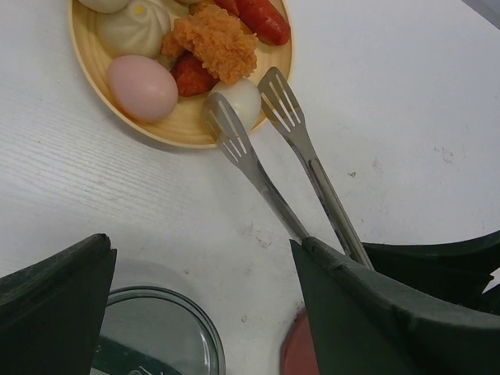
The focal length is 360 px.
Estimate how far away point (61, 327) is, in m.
0.101
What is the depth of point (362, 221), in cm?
40.5
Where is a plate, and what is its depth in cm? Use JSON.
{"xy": [179, 131], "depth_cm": 31.6}
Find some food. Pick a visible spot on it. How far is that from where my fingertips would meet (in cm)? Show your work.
Where the fingertips would meet: at (204, 242), depth ≈ 14.9 cm
Food: at (142, 82), depth ≈ 27.1 cm
Forward = object depth - fingertip depth = 27.1 - 14.9 = 12.2 cm
Right of the fingertips ≈ -5.1 cm
Down from the fingertips ≈ -10.8 cm
Distance = sqrt(forward^2 + right^2 + down^2) = sqrt(12.2^2 + (-5.1)^2 + (-10.8)^2) = 17.1 cm
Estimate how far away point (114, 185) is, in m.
0.305
